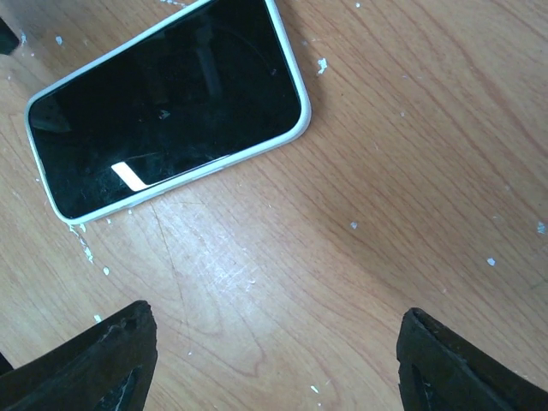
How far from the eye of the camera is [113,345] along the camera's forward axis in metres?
0.073

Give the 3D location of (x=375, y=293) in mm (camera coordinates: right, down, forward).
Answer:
(47, 42, 156)

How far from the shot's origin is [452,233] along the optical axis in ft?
0.476

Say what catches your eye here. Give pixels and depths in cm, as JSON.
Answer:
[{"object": "phone", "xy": [167, 111], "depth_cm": 16.5}]

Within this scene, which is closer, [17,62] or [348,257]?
[348,257]

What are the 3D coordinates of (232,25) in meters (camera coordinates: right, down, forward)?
(-0.019, -0.082, 0.154)

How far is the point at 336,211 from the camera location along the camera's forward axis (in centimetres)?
15.7

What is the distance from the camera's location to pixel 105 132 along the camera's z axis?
0.174 metres

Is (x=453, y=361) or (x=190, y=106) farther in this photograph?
(x=190, y=106)

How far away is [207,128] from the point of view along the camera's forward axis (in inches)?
6.31

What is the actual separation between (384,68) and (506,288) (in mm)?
108

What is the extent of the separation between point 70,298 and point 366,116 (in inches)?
7.88

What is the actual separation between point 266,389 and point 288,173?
0.114 metres

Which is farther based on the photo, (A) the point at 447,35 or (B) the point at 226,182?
(B) the point at 226,182

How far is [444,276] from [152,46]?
175 millimetres

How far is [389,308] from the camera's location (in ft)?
0.509

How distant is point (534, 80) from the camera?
5.19 inches

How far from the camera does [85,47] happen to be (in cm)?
18.4
